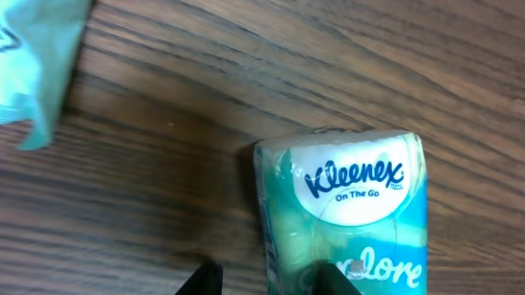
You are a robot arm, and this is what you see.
> Is the Kleenex pack at (x=341, y=179) inside 8.1 centimetres of the manipulator's finger tips?
yes
> Next target the soft green plastic snack packet at (x=29, y=23): what gripper-frame move gets the fingertips there?
5.7 centimetres to the left, 7.1 centimetres up and 0.5 centimetres forward from the fingertips.
